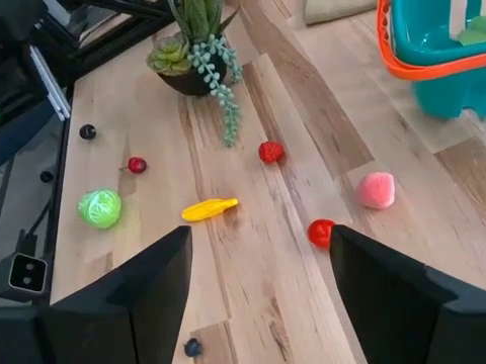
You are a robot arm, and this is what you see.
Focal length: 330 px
Is the small red berry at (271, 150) positioned right of where the gripper is? (Y/N)
Answer: Y
Would the gripper's fingertips need to travel 10 centimeters or less in a straight line to reach the pink ball? (Y/N)
Answer: N
If the red tomato at (319, 232) were slid to the small red berry, which way would it move in the image, down or up?
Answer: up
Would the red tomato at (319, 232) need to be moved right to sit directly in line with the unmoving gripper? (Y/N)
Answer: N
